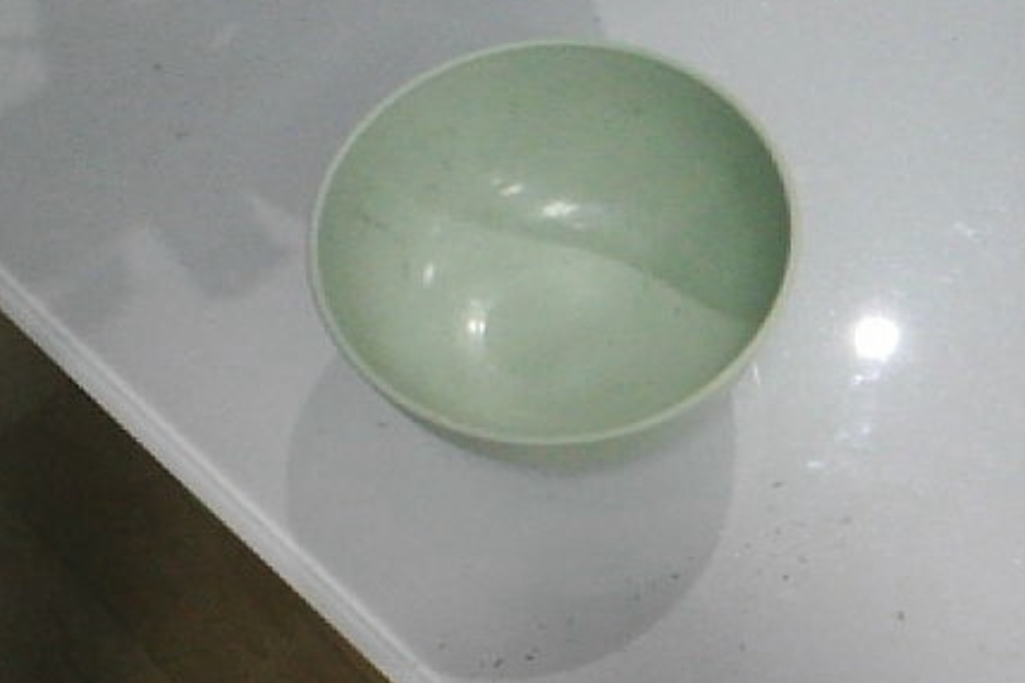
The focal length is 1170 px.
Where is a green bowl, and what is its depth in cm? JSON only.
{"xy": [555, 220], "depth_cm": 37.4}
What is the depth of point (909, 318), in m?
0.386
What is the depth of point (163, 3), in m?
0.438
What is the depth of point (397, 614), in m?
0.345
